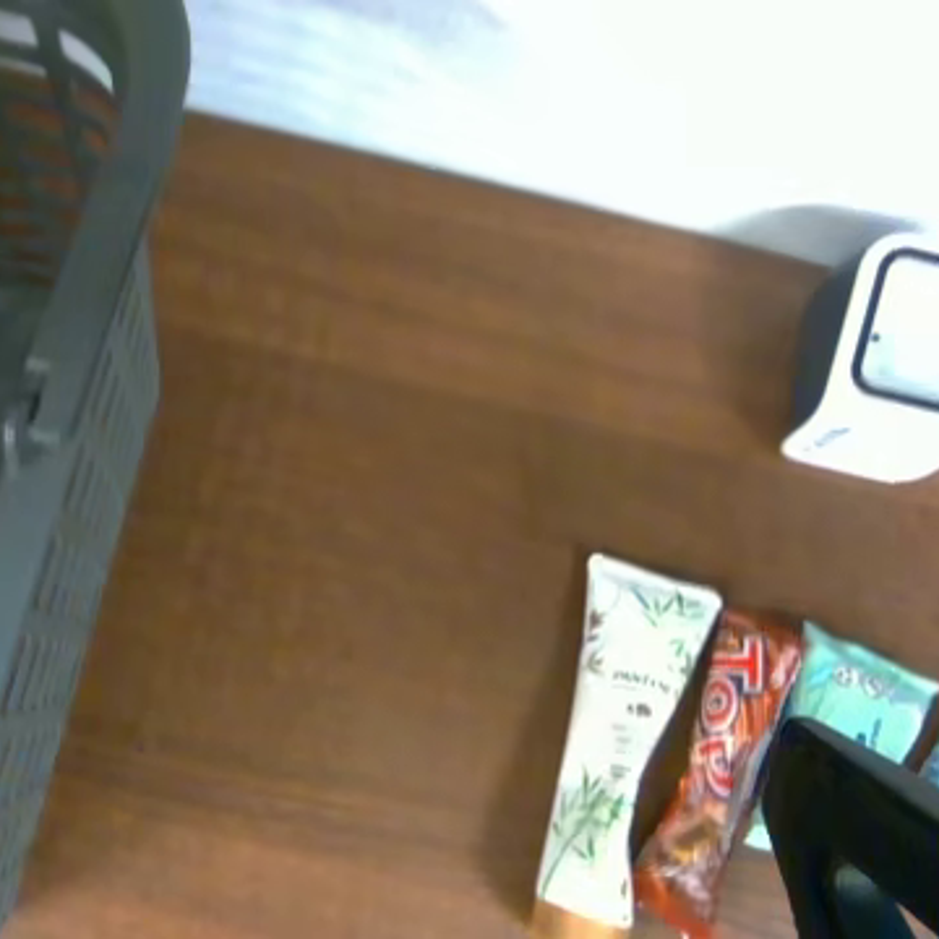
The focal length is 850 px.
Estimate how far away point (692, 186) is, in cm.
53.1
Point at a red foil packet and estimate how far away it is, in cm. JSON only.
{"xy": [755, 653], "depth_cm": 47.6}
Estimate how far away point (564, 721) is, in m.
0.49
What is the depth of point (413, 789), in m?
0.47
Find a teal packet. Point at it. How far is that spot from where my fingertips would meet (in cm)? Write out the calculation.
Where the fingertips would meet: at (348, 773), depth ≈ 9.5 cm
Teal packet: at (859, 692), depth ≈ 46.7 cm
Forward = object depth - fingertip depth = 46.7 - 9.5 = 37.2 cm
Right of the fingertips ≈ 28.0 cm
Down from the fingertips ≈ 8.8 cm
Straight-line distance = √(forward² + right² + down²) = √(37.2² + 28.0² + 8.8²) = 47.4 cm
